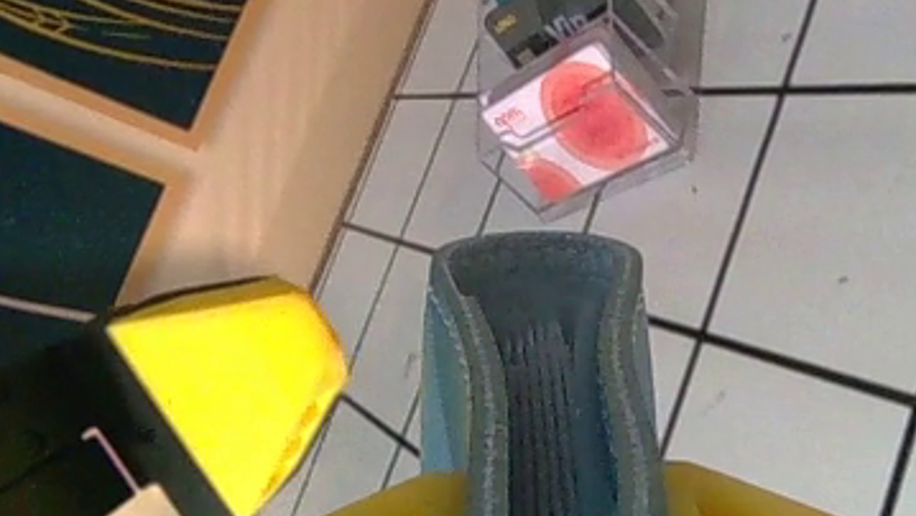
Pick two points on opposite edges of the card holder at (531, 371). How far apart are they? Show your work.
Physical size: about 1.6 cm
Opposite edges: (466, 503), (664, 485)
Size in the image = sqrt((664 - 466)^2 + (503 - 485)^2) = 199 px
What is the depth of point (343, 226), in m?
0.74
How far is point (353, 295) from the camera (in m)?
0.67
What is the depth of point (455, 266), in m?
0.11
